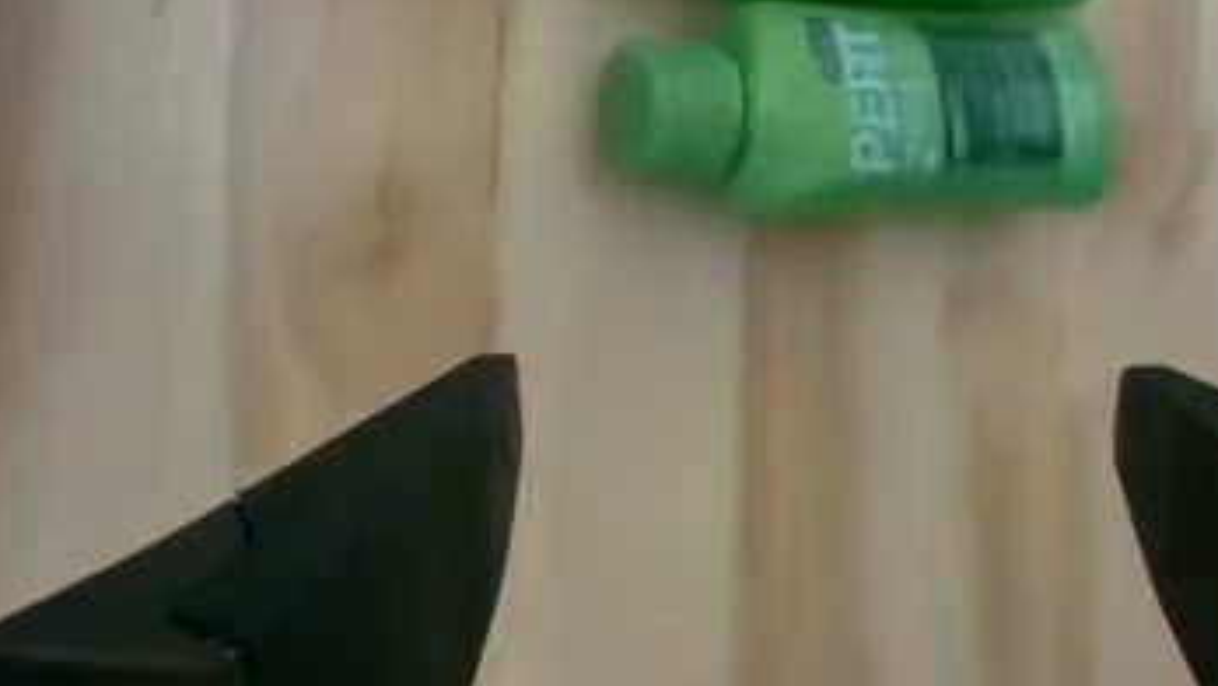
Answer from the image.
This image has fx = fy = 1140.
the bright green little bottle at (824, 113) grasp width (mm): 33
